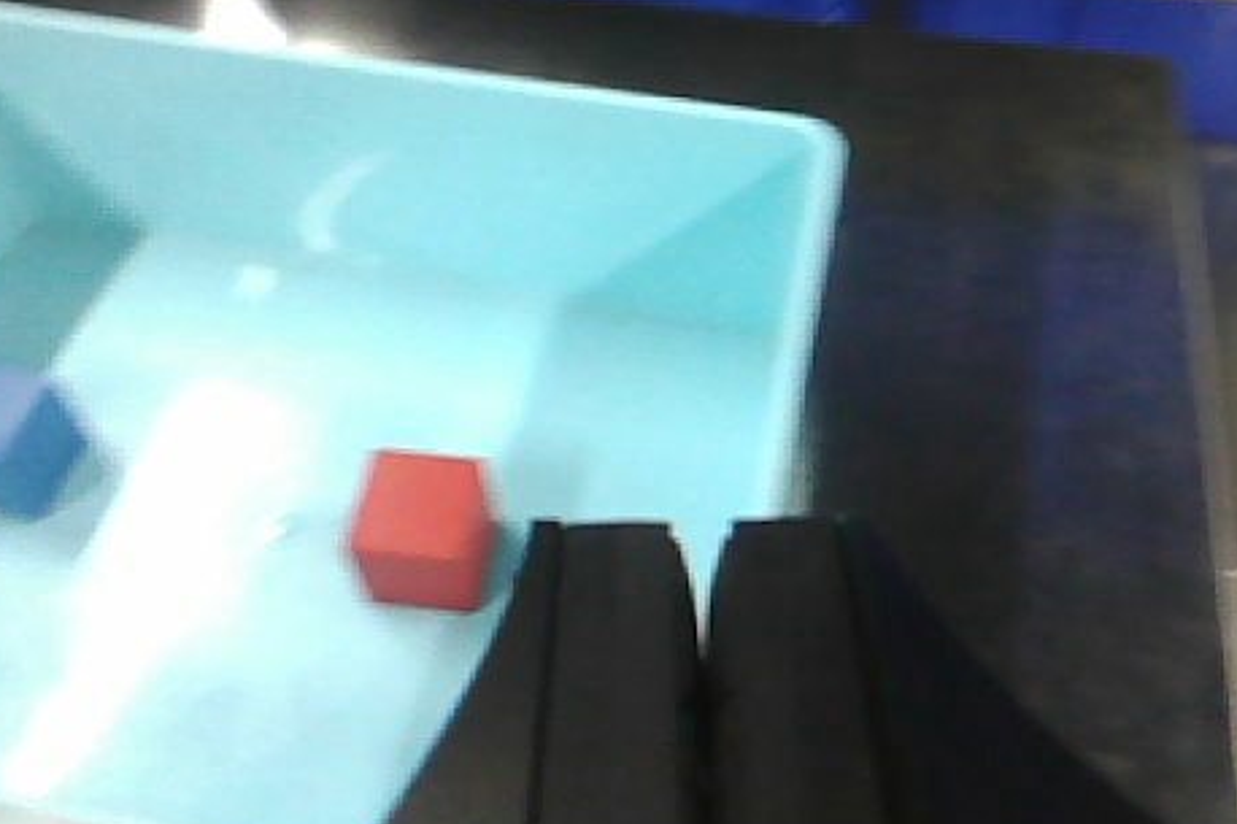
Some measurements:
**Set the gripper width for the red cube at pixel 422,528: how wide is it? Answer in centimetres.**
Approx. 4.0 centimetres.

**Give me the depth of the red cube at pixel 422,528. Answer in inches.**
Approx. 14.9 inches.

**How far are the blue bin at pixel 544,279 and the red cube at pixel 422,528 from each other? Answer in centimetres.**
Approx. 12.2 centimetres.

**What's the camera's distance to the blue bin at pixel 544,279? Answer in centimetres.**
Approx. 47.7 centimetres.

